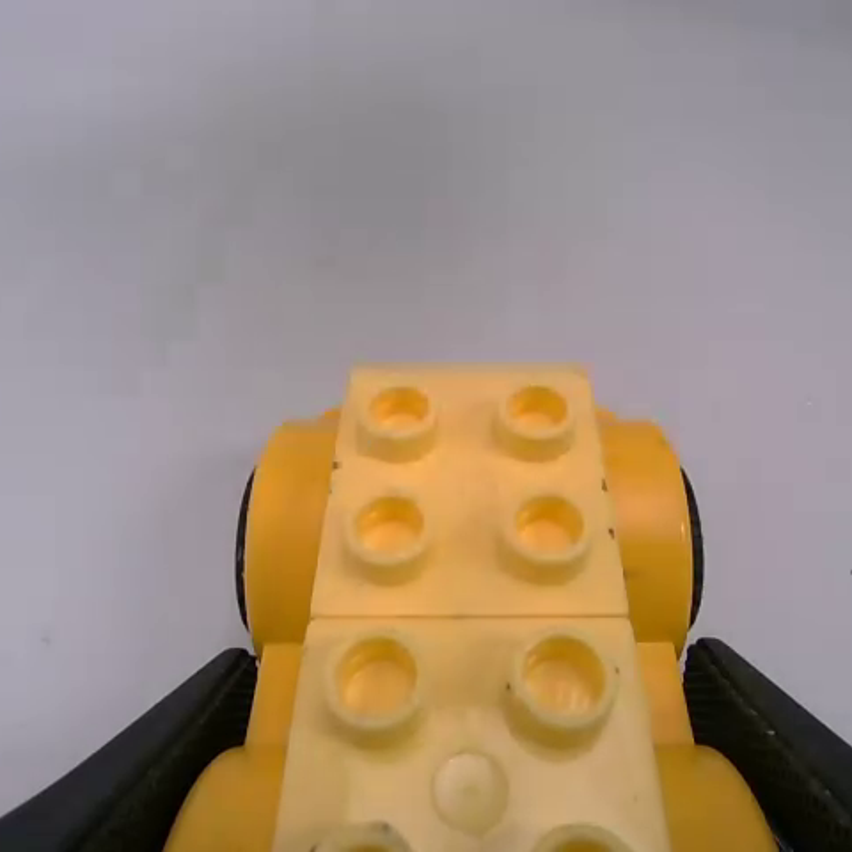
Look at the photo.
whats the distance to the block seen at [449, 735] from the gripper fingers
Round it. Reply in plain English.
I estimate 0.03 m.
